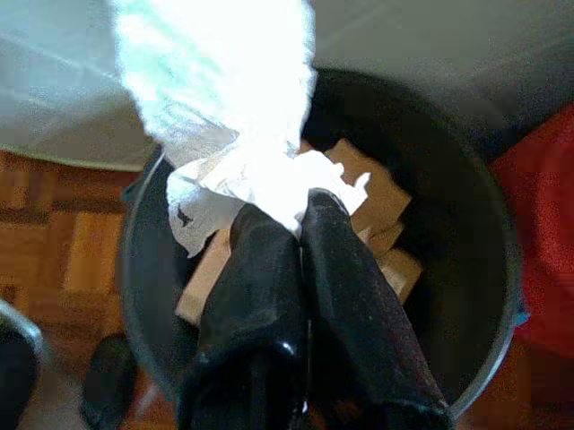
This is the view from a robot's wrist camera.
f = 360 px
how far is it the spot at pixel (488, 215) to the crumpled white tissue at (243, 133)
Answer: 253 mm.
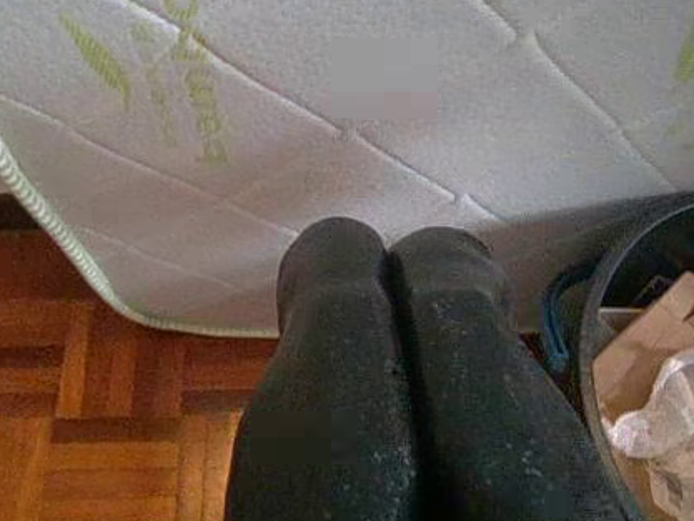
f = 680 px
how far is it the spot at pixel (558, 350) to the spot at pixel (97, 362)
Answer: 479 mm.
